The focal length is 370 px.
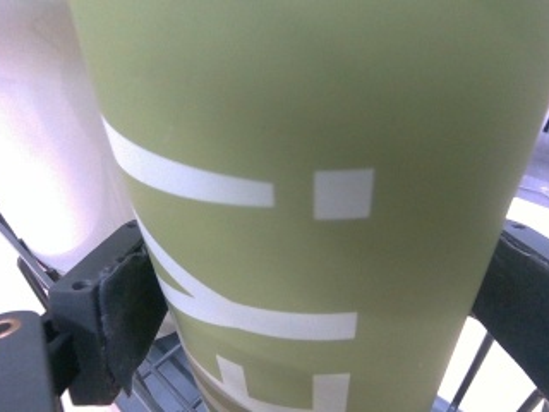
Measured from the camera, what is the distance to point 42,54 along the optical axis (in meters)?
0.09

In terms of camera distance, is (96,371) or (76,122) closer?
(96,371)

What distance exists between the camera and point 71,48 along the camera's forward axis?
0.313 feet

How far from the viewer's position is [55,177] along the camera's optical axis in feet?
0.38

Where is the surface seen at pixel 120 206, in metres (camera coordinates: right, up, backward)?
(-0.050, 0.000, -0.123)

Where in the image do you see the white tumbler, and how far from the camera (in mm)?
[18,129], 106 mm

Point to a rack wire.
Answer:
(4, 224)

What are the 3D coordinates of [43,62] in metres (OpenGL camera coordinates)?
(-0.058, 0.036, -0.095)

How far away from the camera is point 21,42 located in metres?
0.09

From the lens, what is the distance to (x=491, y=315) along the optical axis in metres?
0.09

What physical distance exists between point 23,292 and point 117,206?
19.8 cm

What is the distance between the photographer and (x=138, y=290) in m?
0.08

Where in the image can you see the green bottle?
(309, 172)

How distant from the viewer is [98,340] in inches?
2.62

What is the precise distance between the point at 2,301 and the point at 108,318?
0.836ft

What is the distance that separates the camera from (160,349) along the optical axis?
0.20 m

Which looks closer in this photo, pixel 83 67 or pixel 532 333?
pixel 532 333

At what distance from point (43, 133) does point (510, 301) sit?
0.13 m

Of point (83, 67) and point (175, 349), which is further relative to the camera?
point (175, 349)

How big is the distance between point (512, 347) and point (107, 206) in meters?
0.12
